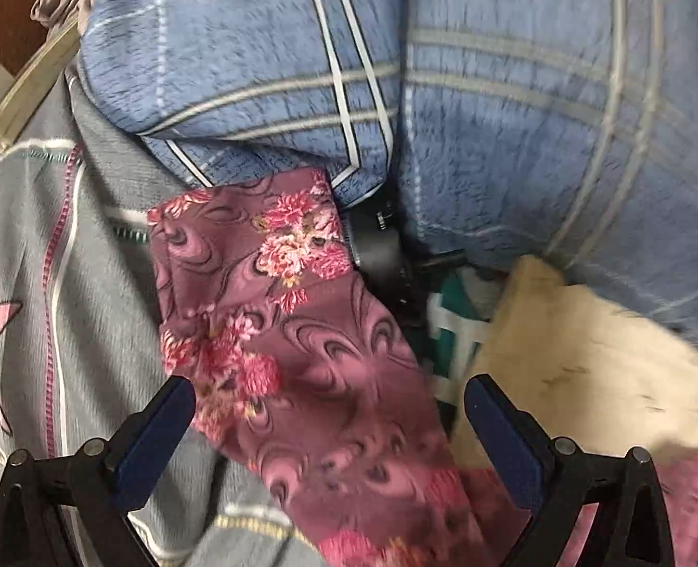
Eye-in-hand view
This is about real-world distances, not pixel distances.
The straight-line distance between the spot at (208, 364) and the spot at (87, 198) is 122 mm.
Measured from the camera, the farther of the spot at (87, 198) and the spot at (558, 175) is the spot at (87, 198).
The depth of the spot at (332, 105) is 107 mm.
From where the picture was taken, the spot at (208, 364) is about 135 mm away.
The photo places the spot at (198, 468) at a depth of 145 mm.
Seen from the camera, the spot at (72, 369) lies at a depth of 122 mm.
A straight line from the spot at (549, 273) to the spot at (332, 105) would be 121 mm long.
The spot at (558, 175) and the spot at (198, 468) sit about 222 mm from each other.
